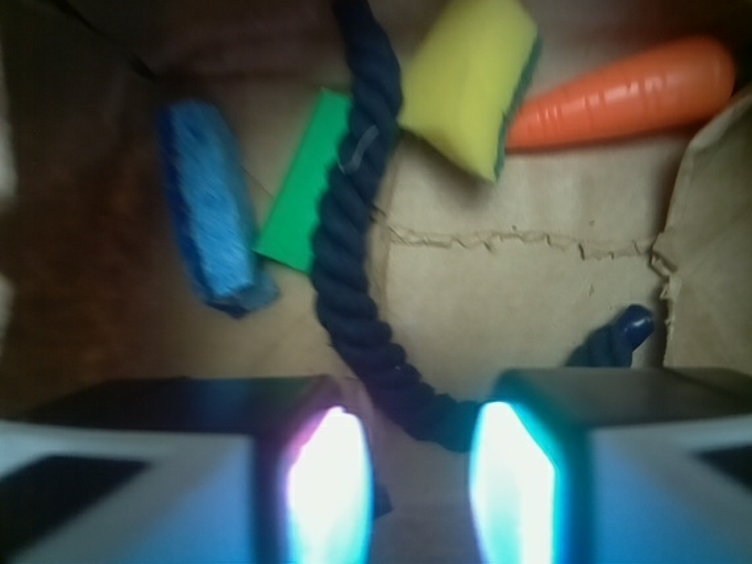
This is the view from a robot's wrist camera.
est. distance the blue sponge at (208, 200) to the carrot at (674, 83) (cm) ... 15.8
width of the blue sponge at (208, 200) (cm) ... 2.6
